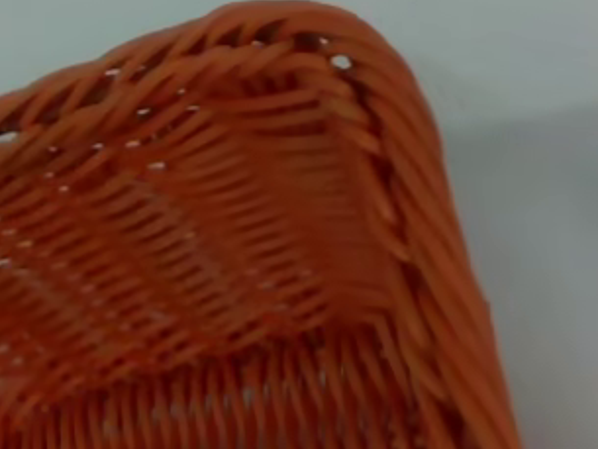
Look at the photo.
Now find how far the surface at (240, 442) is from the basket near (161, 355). 3.3 cm
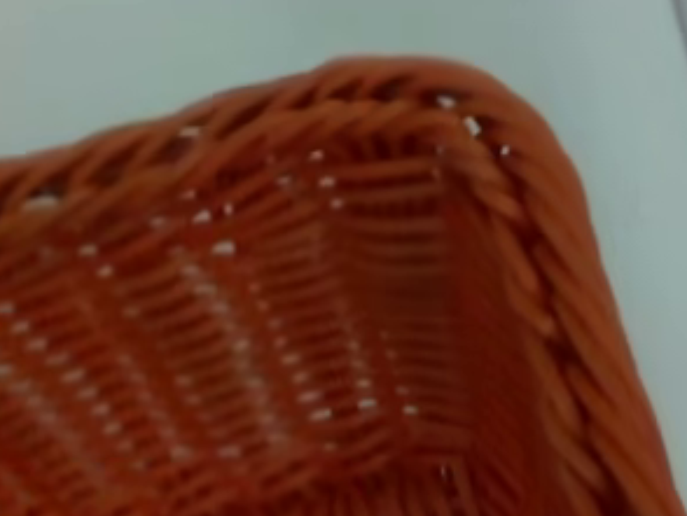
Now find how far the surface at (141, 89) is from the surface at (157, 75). 0.8 cm
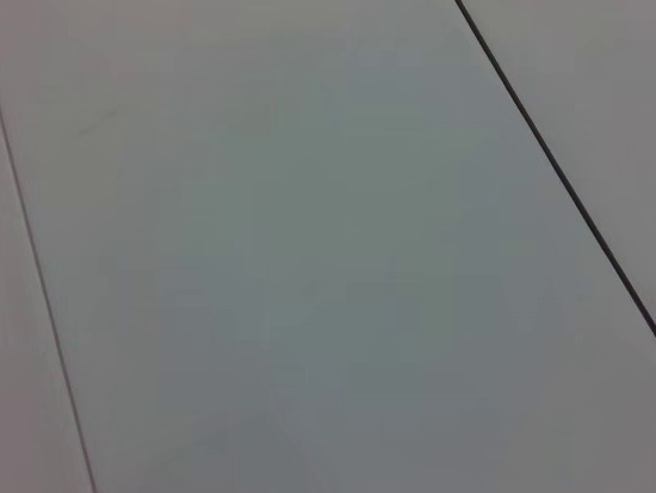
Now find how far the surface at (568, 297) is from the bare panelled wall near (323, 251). 14.8 cm
